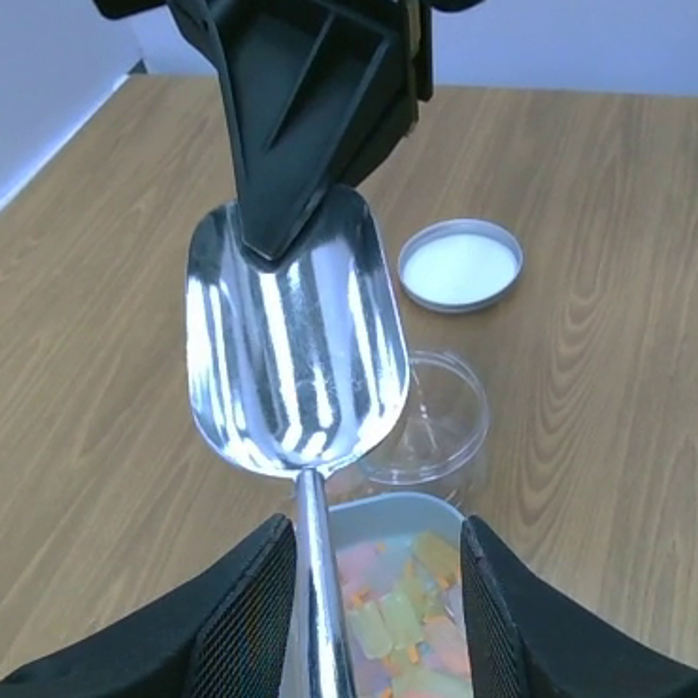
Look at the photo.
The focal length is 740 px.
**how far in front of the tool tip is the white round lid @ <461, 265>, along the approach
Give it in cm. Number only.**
34.5

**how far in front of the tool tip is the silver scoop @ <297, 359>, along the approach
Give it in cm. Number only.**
7.4

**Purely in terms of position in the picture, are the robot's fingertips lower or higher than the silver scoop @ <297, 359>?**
lower

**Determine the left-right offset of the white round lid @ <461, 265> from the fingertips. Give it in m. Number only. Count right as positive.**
0.046

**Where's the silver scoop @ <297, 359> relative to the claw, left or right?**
left

